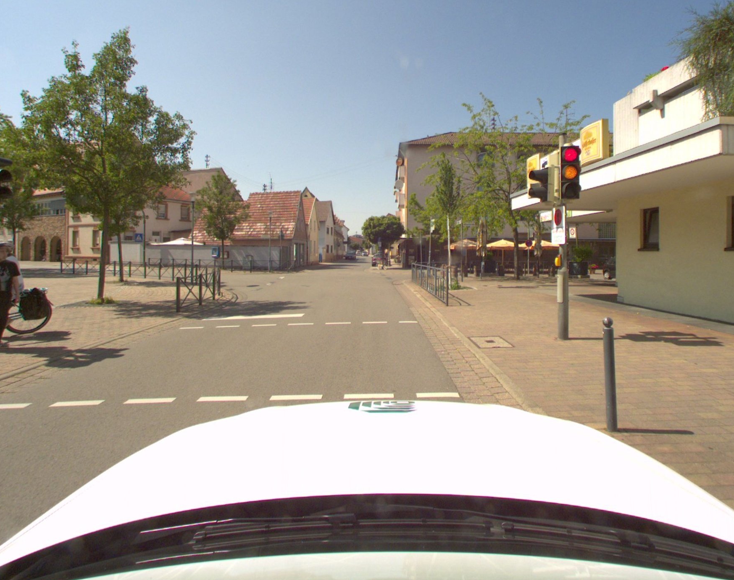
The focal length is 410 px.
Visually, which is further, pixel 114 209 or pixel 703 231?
pixel 114 209

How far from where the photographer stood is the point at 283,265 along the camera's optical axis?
1379 inches

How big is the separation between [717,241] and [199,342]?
9737 millimetres

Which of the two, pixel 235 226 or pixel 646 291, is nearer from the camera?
pixel 646 291

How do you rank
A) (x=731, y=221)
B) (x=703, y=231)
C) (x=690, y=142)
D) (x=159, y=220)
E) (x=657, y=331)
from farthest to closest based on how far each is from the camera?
1. (x=159, y=220)
2. (x=703, y=231)
3. (x=731, y=221)
4. (x=657, y=331)
5. (x=690, y=142)

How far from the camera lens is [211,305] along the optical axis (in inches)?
486

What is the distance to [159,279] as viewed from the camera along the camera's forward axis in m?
23.8

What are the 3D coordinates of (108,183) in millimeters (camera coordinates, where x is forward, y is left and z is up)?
(11320, 7252, 2969)

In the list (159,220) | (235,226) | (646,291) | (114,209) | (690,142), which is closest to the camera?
(690,142)

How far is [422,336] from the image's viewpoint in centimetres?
705

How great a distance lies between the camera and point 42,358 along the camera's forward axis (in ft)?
20.4

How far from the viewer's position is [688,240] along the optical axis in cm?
834

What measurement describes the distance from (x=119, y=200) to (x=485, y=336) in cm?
1097

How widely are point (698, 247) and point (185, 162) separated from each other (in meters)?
13.9

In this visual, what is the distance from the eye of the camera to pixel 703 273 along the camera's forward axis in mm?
8045

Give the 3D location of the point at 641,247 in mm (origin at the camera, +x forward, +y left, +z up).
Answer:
(9758, -6683, 1048)

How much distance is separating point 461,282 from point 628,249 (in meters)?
8.11

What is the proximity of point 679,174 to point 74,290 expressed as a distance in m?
20.2

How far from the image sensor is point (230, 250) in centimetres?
3488

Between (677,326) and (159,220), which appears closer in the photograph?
(677,326)

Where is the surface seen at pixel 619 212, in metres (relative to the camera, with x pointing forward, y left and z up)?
(10.48, -6.66, 2.03)

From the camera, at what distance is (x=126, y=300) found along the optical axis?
13.3 m

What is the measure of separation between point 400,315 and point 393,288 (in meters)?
8.10
